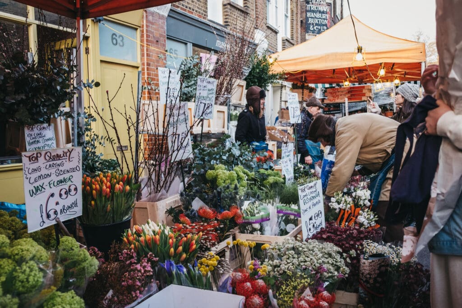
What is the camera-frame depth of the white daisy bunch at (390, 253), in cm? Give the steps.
Edges: (363, 246), (417, 261)
Physical size across the view ≈ 32.2 cm
Size in the image = √((417 - 363)² + (261 - 246)²) = 56 px
Focal length ≈ 380 px
Depth = focal length · physical size / size in the image = 380 · 32.2 / 56 = 218.5 cm
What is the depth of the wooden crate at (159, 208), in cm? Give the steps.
Edges: (132, 213), (180, 205)
Physical size across the view ≈ 35.4 cm
Size in the image = √((180 - 132)² + (213 - 205)²) = 49 px
Depth = focal length · physical size / size in the image = 380 · 35.4 / 49 = 274.5 cm
